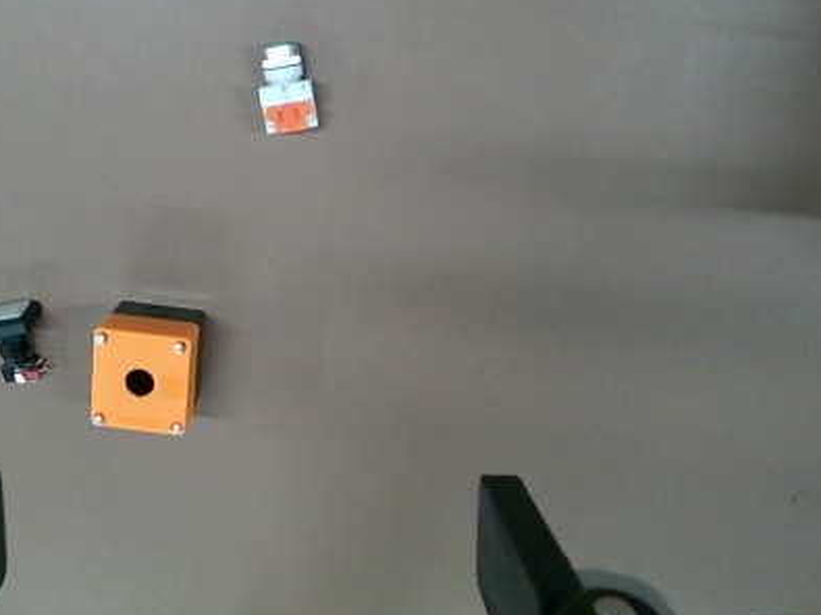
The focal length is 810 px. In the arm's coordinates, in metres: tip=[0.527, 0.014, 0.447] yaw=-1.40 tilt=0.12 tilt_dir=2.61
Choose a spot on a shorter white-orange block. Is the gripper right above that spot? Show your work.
Shorter white-orange block: pixel (285, 92)
Where the gripper would land: (323, 192)
Offset right in the image ≈ -0.024 m
Offset up in the image ≈ 0.076 m
Image right, in the arm's axes = (cos(yaw), sin(yaw)) = (cos(-1.40), sin(-1.40)) = (0.170, -0.985)
Image up, in the arm's axes = (-sin(yaw), cos(yaw)) = (0.985, 0.170)
Move = offset right × image right + offset up × image up = -0.024 × (0.170, -0.985) + 0.076 × (0.985, 0.170) = (0.071, 0.037) m
New position = tip + move = (0.527, 0.014) + (0.071, 0.037) = (0.598, 0.051) m
Length of the move = √(0.071² + 0.037²) = 0.080 m
Lined up (within 0.02 m)? 0.080 ≥ 0.02, so no
